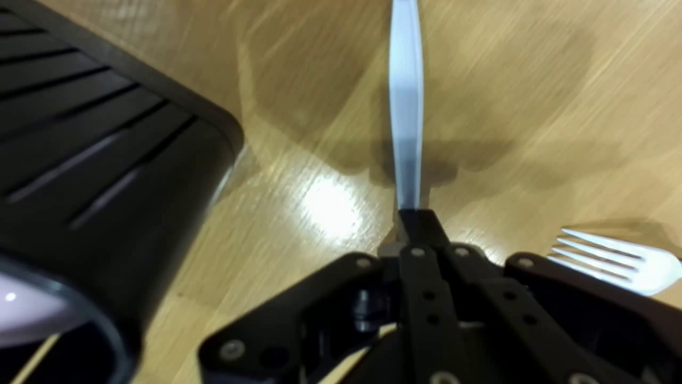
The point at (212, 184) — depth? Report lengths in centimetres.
It's 11.9 centimetres away.
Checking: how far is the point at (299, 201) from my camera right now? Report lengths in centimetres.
Its depth is about 17.6 centimetres.
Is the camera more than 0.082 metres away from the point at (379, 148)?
yes
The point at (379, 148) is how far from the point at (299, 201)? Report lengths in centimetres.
4.3 centimetres
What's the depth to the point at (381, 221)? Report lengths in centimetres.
Around 18.1 centimetres.
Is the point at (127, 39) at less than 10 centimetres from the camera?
no
